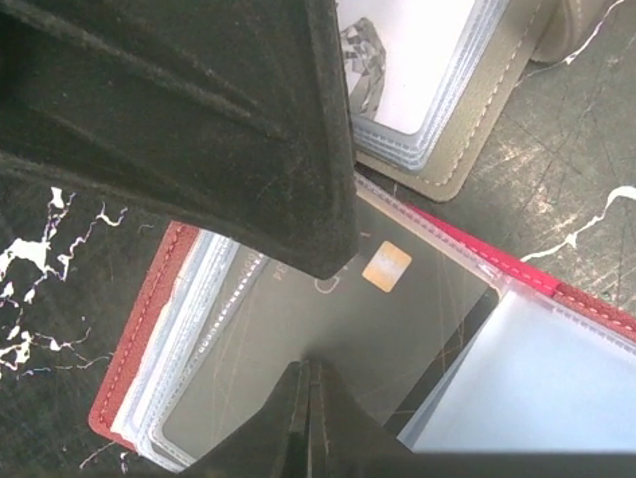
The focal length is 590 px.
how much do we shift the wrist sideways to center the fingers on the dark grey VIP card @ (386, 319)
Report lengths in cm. 2.5 to the right
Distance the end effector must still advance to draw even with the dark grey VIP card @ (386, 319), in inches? 0.4
